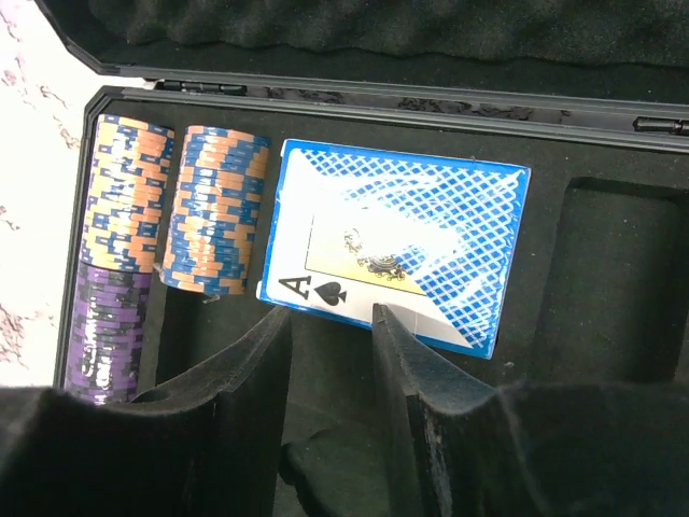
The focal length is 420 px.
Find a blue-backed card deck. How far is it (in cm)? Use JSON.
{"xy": [401, 231], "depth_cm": 14.9}
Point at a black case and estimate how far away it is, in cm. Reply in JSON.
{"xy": [596, 302], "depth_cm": 15.6}
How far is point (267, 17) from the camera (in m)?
0.17
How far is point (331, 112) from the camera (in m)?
0.17
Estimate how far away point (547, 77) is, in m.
0.14
